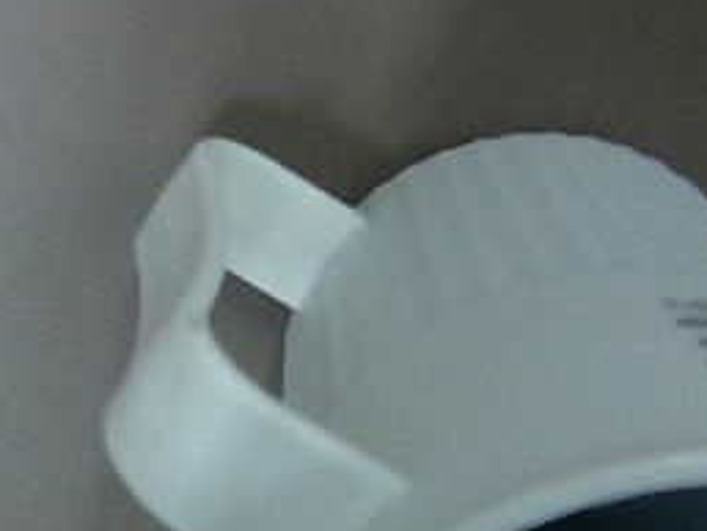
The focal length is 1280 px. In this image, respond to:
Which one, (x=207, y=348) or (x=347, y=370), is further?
(x=347, y=370)

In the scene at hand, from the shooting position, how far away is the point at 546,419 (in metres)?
0.12

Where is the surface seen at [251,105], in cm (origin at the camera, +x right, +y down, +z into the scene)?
(-1.6, -2.5, 19.8)

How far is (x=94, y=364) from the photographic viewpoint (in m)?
0.21

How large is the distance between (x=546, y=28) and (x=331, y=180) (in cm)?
3.9

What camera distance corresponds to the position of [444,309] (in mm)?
156

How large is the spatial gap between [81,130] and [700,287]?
0.10m

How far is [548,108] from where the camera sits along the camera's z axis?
0.666ft

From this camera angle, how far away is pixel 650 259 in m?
0.16

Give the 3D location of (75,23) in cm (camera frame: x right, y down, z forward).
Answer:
(-4.2, -3.6, 19.0)

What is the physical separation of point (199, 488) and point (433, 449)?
0.02m

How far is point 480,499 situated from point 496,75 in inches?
3.80

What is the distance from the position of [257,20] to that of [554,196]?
0.169ft

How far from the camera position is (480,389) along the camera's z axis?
0.14 meters

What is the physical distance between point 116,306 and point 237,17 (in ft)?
0.17

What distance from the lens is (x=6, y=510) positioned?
225 millimetres

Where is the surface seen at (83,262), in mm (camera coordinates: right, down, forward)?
(-44, -1, 206)

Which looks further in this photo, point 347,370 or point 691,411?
point 347,370

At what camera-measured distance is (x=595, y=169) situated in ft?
0.62

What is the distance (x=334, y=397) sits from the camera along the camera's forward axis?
0.16 m
